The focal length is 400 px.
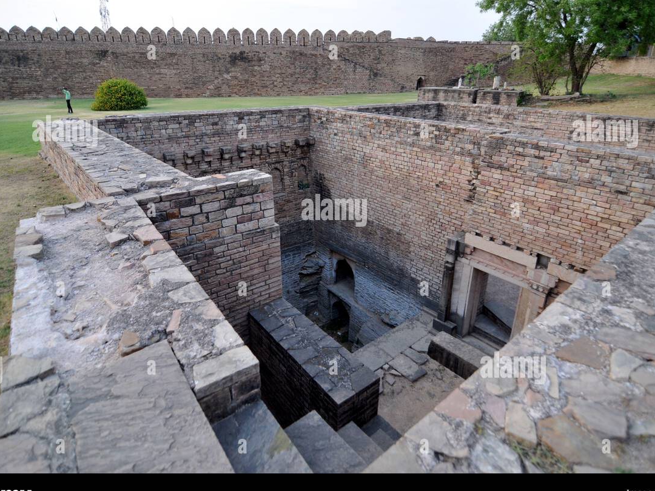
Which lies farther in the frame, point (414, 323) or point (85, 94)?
point (85, 94)

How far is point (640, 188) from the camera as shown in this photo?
5.59m

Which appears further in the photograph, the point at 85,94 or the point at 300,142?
the point at 85,94

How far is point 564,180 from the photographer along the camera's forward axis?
6367 millimetres

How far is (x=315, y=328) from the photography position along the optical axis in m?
5.28

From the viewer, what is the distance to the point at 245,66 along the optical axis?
22.7 metres

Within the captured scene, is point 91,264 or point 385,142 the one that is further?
point 385,142

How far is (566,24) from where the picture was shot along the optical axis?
1453 cm

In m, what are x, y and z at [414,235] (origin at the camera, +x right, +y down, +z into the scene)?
(2.05, -0.24, 9.31)

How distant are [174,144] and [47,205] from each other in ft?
12.7

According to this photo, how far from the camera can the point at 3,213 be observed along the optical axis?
644cm

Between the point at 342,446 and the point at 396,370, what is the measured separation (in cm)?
459

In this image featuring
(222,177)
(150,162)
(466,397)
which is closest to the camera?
(466,397)

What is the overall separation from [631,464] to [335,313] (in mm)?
11731

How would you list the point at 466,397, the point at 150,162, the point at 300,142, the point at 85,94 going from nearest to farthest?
the point at 466,397
the point at 150,162
the point at 300,142
the point at 85,94

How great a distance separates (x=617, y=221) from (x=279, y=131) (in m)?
8.48

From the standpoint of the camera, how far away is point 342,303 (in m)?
12.7

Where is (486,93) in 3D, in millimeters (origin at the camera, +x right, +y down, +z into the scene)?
(6331, -6061, 15708)

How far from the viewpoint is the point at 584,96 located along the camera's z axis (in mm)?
16662

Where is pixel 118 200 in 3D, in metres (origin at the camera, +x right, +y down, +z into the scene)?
(-2.49, -0.53, 4.80)

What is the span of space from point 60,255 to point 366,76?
25.7 metres

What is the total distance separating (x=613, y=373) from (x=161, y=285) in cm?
310

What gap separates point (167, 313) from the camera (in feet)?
9.71
